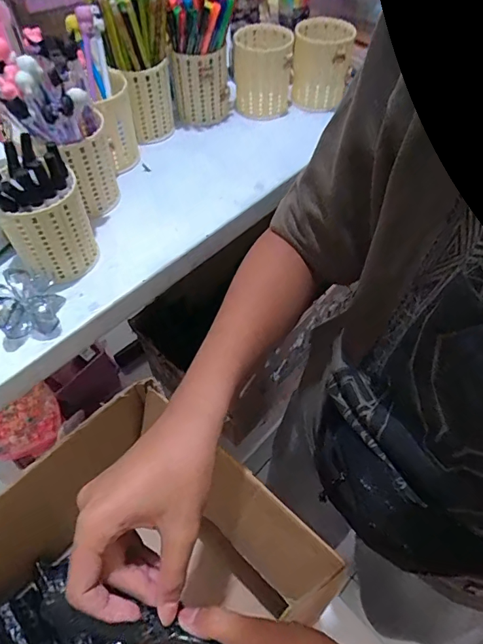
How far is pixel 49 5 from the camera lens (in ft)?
5.398

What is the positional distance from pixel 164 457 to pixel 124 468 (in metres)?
0.028

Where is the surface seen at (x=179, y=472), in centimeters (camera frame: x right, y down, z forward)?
(-4.3, 10.4, 30.5)

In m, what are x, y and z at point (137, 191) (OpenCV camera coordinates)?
(-0.137, -0.171, 0.577)

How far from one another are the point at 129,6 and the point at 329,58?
284 millimetres

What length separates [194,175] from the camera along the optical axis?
1.996 feet

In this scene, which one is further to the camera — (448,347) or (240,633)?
(448,347)

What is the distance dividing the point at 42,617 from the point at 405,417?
0.535 meters

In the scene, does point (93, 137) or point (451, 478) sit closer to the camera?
point (451, 478)

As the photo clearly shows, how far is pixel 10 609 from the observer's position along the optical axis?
552mm

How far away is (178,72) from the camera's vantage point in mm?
609

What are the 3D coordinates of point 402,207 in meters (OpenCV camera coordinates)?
(0.123, -0.087, 0.335)

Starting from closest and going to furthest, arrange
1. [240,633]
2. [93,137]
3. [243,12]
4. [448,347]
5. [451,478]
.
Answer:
[240,633] → [448,347] → [451,478] → [93,137] → [243,12]

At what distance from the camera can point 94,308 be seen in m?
0.461

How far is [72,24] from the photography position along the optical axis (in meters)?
0.535

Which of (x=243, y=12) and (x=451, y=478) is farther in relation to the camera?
(x=243, y=12)

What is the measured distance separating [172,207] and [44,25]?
61.75 inches

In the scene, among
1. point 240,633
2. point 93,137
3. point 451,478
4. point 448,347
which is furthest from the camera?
point 93,137

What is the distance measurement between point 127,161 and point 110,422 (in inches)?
13.57

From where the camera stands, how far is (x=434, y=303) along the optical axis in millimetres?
342

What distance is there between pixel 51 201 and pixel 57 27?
1797mm

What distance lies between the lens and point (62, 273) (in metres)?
0.470

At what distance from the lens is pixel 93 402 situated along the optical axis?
848 millimetres
